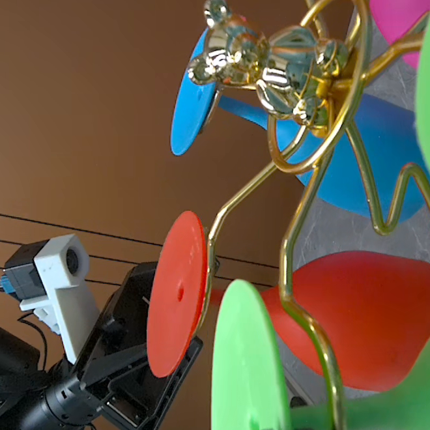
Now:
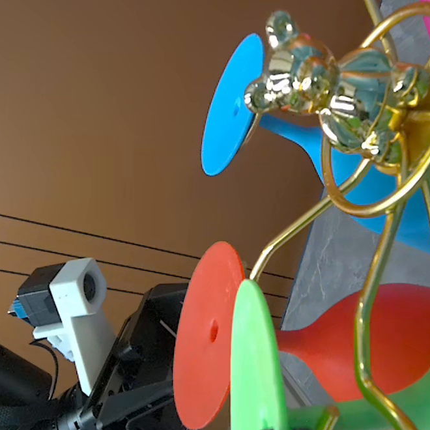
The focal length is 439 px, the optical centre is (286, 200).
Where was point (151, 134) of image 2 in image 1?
[136, 130]
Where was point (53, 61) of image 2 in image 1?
[37, 61]
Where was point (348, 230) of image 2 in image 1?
[329, 216]
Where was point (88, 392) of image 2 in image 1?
[74, 361]
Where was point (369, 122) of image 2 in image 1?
[299, 91]
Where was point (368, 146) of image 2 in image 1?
[298, 111]
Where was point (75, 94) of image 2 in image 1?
[60, 92]
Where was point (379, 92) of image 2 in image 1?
[306, 64]
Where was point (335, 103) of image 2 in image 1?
[268, 75]
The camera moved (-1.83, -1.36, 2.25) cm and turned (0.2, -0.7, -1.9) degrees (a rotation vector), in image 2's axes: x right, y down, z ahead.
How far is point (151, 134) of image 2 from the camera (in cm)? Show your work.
Same point in image 1: (136, 130)
Lens distortion: small
Without the rotation = (136, 130) rotated by (-0.2, 0.7, 1.9) degrees = (144, 127)
Shift in x = 144 - 151 = -7 px, too small to triangulate
Depth by eye ~ 66.5 cm
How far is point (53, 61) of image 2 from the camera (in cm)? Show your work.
Same point in image 1: (37, 61)
Lens distortion: small, but non-square pixels can throw off triangulation
Depth by eye ~ 59.4 cm
